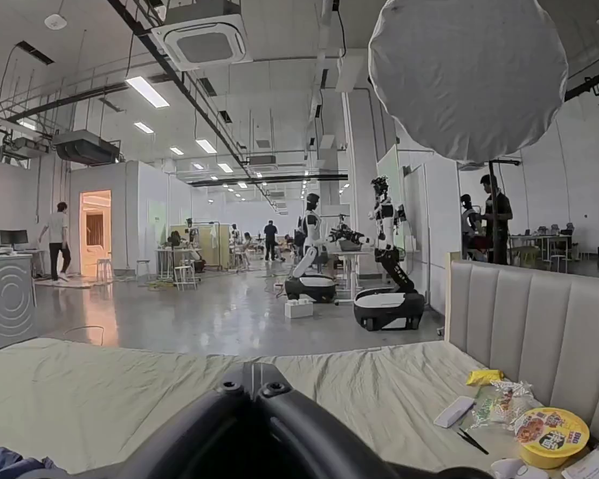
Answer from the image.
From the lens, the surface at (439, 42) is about 0.94m away.
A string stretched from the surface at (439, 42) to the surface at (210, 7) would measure 2.88m.
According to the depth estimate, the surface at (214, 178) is 7.76m from the camera.
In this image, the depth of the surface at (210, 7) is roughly 2.63m.
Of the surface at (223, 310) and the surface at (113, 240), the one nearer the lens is the surface at (223, 310).
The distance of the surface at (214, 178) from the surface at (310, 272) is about 4.52m.
